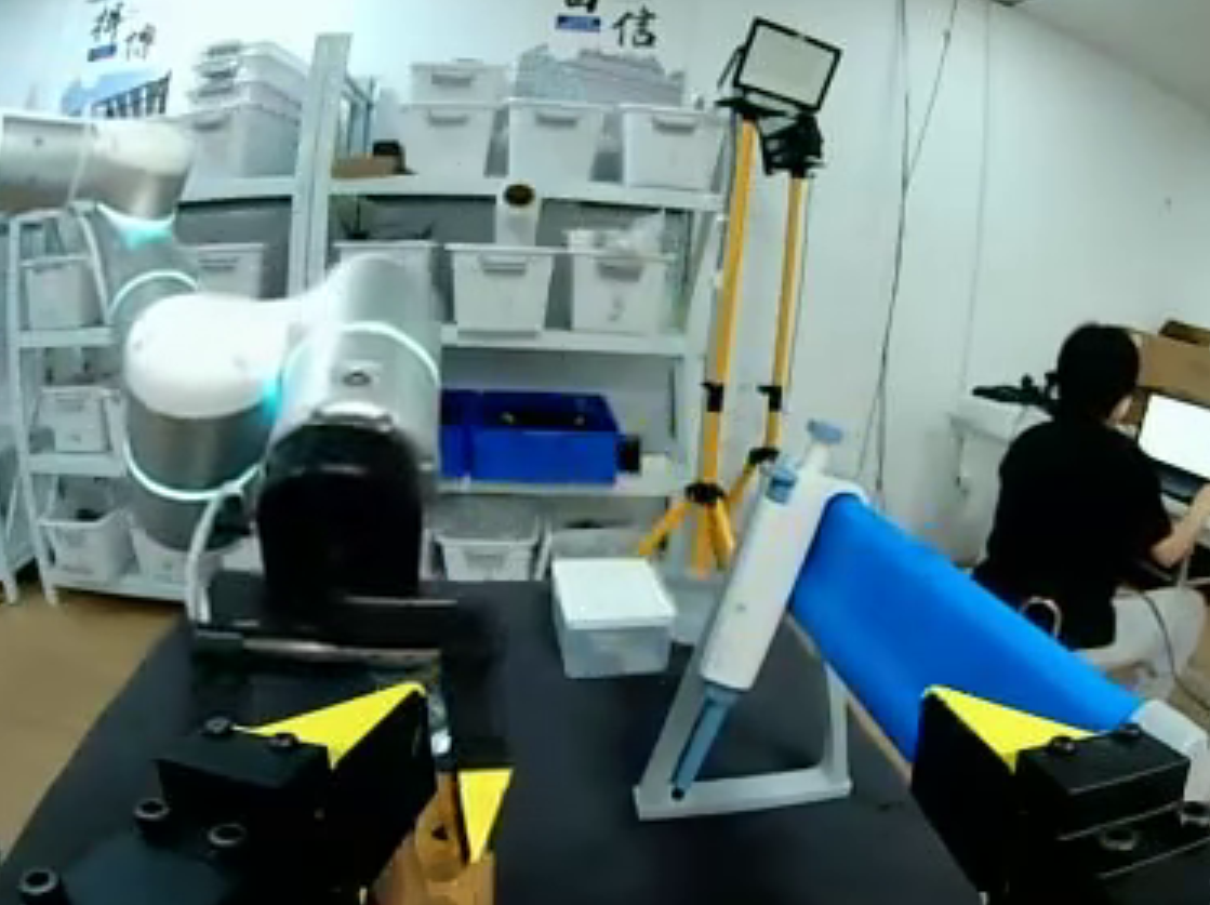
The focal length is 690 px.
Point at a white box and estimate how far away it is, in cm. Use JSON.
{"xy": [611, 598], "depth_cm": 64.6}
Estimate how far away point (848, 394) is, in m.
2.66
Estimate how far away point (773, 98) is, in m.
1.63
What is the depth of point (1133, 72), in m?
2.58
